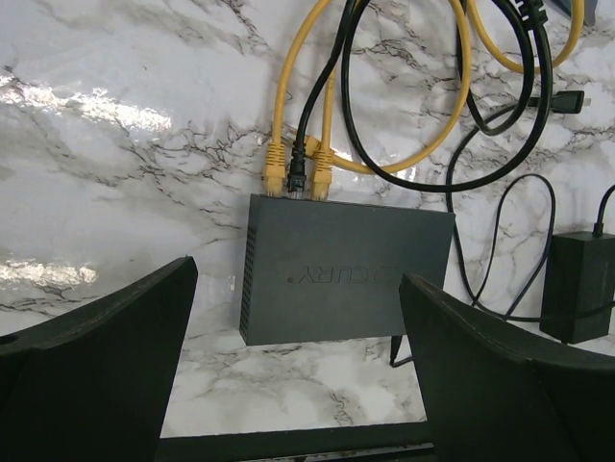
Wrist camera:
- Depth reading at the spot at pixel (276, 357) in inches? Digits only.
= 11.2
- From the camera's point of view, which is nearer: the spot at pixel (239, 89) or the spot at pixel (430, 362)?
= spot at pixel (430, 362)
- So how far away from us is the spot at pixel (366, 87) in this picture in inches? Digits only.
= 10.9
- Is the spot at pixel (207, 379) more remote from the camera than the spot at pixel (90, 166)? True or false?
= true
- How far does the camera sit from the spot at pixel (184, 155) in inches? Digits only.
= 9.3
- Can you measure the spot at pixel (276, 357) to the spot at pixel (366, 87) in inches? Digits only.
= 8.4
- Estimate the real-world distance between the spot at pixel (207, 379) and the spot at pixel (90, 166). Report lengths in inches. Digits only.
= 6.3
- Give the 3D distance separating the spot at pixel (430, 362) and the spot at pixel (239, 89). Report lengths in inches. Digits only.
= 8.0
